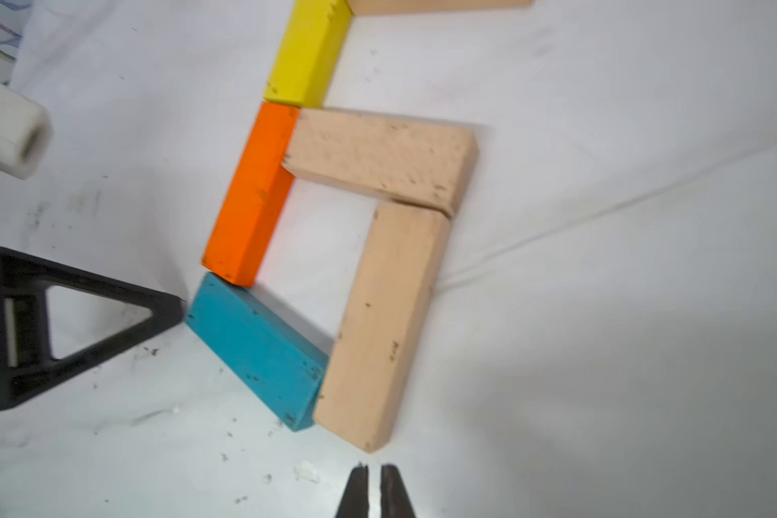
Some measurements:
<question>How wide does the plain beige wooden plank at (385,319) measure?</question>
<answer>3.3cm</answer>
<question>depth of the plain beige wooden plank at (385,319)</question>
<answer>13.7cm</answer>
